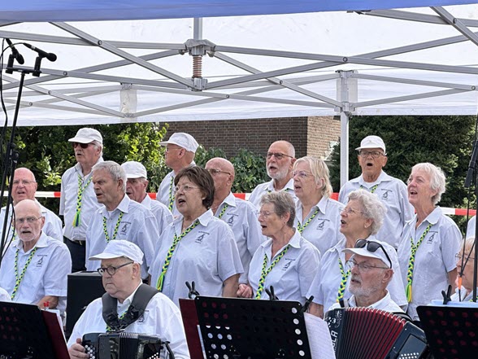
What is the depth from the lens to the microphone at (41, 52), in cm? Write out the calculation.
Edge pixels: (23, 44), (57, 57)
True size across the view ≈ 23.8 cm
Size in pixels = √((57 − 23)² + (57 − 44)²) = 36 px
Focal length ≈ 870 px
Distance from the camera = focal length × true size ÷ size in pixels = 870 × 23.8 ÷ 36 = 575.2 cm
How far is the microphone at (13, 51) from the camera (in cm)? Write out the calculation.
Edge pixels: (5, 38), (23, 64)
True size across the view ≈ 20.5 cm
Size in pixels = √((23 − 5)² + (64 − 38)²) = 32 px
Distance from the camera = focal length × true size ÷ size in pixels = 870 × 20.5 ÷ 32 = 557.3 cm
